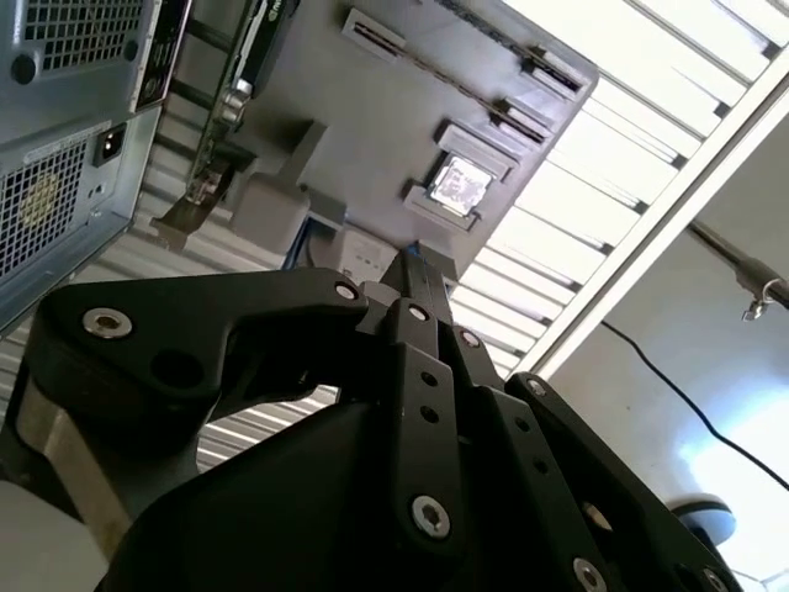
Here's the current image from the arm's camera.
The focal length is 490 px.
How wide is the small square silver processor chip at (461, 184) where the fingers would close on it (centimeters)? -> Around 4 cm, I'd say.
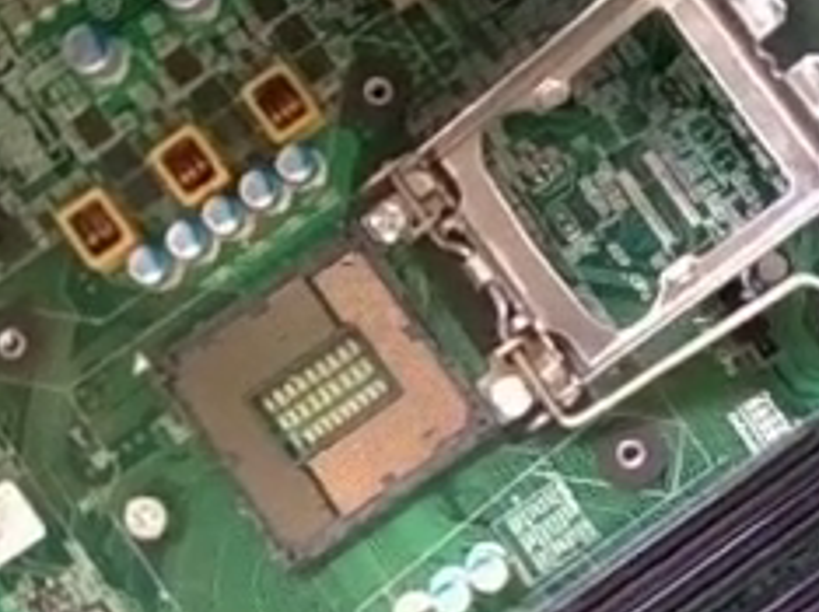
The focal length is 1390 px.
How wide is the chip socket at (320, 393) where the fingers would close on it (centimeters)? -> Around 4 cm, I'd say.
